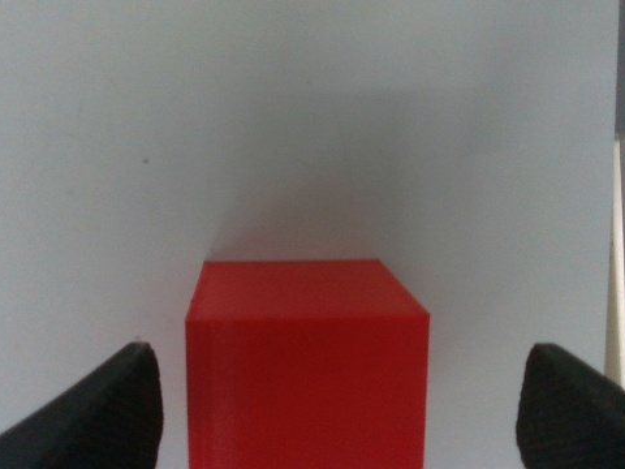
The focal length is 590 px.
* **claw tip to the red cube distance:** 0.009 m
